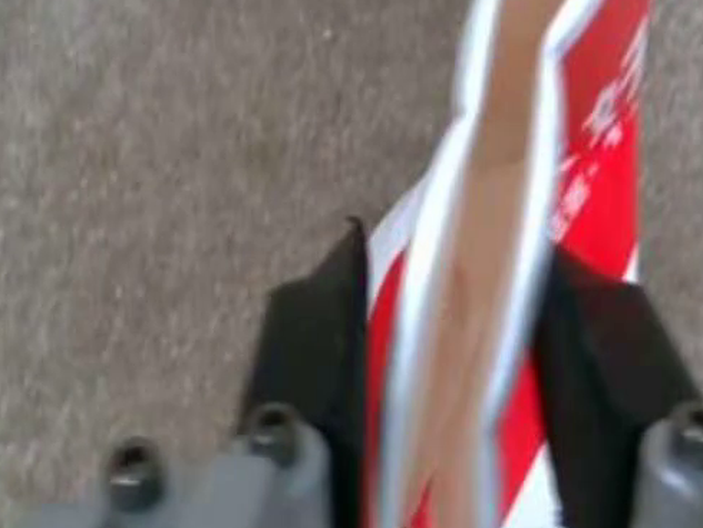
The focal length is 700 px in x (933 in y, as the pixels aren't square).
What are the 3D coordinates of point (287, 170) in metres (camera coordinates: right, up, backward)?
(-0.020, 0.022, -0.217)

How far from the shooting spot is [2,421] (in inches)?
8.43

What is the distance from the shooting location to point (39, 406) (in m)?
0.214

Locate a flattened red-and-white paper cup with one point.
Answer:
(514, 244)

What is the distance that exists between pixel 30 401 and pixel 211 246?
65 millimetres

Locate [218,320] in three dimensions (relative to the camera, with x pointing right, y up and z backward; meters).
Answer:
(-0.040, -0.013, -0.213)

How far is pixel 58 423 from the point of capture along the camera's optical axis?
0.700 ft

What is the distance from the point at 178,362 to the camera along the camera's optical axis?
0.213 meters

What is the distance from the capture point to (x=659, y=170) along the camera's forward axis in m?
0.207

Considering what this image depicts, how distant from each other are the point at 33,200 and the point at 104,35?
4.5 cm

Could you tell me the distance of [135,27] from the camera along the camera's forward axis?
0.735 ft

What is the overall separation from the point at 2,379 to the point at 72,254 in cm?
3.5

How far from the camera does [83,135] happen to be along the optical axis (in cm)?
22.1

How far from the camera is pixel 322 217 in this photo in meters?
0.214

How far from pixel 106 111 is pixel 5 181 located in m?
0.035
